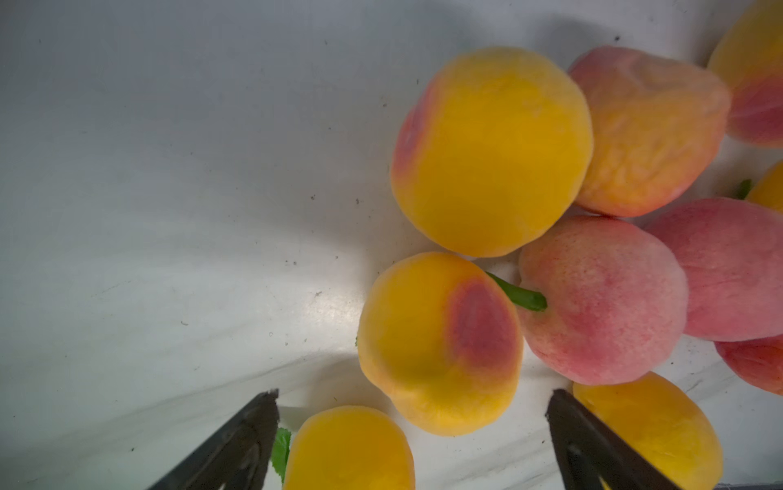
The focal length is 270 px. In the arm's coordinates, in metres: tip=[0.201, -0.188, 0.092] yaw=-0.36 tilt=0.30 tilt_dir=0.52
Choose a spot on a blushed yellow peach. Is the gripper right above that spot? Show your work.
Blushed yellow peach: pixel (436, 344)
Going straight down, the gripper lands at: (398, 375)
Offset right in the picture ≈ 0.015 m
Offset up in the picture ≈ 0.012 m
Picture right, in the arm's axes = (cos(yaw), sin(yaw)) = (cos(-0.36), sin(-0.36)) = (0.936, -0.352)
Picture up, in the arm's axes = (-sin(yaw), cos(yaw)) = (0.352, 0.936)
Move = offset right × picture right + offset up × picture up = 0.015 × (0.936, -0.352) + 0.012 × (0.352, 0.936) = (0.018, 0.006) m
Goal = tip + move = (0.201, -0.188) + (0.018, 0.006) = (0.219, -0.182) m
Distance to move = √(0.018² + 0.006²) = 0.019 m
Lined up (within 0.02 m)? 0.019 < 0.02, so yes
